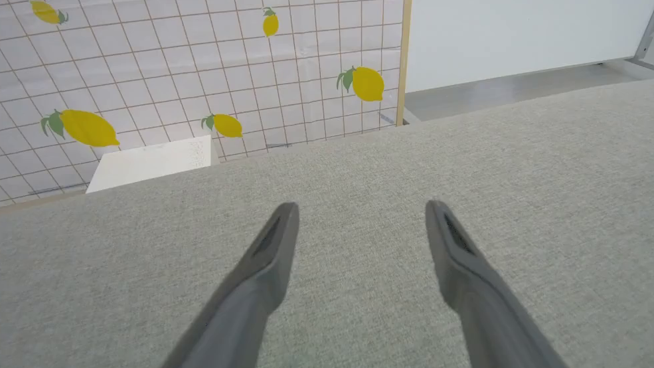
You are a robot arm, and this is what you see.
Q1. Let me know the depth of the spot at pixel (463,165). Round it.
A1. 23 centimeters

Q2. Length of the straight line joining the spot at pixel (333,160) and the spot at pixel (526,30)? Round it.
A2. 112 centimeters

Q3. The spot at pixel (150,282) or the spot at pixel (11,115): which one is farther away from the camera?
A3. The spot at pixel (11,115)

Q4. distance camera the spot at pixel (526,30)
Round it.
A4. 101 centimeters

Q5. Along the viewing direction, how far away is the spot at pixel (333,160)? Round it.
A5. 25 centimeters

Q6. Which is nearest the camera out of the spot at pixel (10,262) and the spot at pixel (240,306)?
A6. The spot at pixel (240,306)

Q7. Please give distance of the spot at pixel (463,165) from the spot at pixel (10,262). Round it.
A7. 28 centimeters

